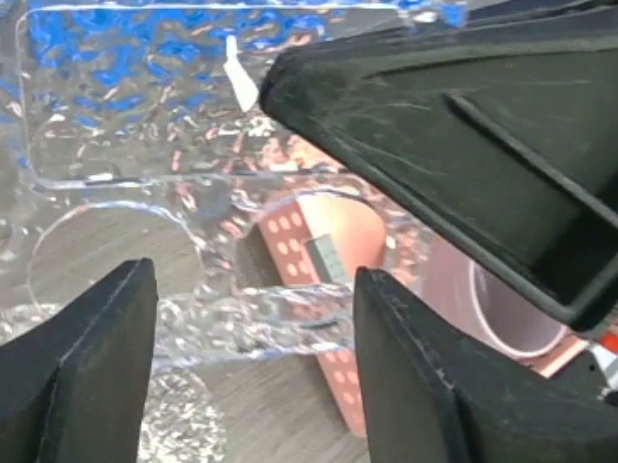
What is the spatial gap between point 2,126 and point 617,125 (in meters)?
0.126

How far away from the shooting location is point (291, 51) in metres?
0.144

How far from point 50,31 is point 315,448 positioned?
1.293 feet

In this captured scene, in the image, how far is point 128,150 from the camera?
5.75 inches

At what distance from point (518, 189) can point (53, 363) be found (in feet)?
0.350

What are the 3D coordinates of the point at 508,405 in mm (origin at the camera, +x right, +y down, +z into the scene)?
(21, 18, 79)

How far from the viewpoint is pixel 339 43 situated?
14.6 cm

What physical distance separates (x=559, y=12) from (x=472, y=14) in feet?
0.063

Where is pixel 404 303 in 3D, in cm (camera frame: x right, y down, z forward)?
(1.5, 1.1, 11.9)

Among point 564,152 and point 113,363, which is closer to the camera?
point 113,363

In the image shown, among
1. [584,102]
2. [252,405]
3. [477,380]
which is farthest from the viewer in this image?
[252,405]

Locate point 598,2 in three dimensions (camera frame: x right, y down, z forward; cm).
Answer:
(6.3, -5.0, 16.1)

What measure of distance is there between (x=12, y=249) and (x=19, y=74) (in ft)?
0.122

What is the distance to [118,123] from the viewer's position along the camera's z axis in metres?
0.143

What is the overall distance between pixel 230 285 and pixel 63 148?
0.168 feet

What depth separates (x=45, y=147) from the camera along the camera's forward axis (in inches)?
5.51

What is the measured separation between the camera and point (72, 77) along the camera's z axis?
13.5 centimetres

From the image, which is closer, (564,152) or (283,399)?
(564,152)

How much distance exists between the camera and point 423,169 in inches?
6.08

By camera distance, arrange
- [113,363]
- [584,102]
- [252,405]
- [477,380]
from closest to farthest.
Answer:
1. [477,380]
2. [113,363]
3. [584,102]
4. [252,405]

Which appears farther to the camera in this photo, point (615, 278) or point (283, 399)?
point (283, 399)

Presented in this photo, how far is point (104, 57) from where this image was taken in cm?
13.5

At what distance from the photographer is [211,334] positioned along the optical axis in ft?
0.570
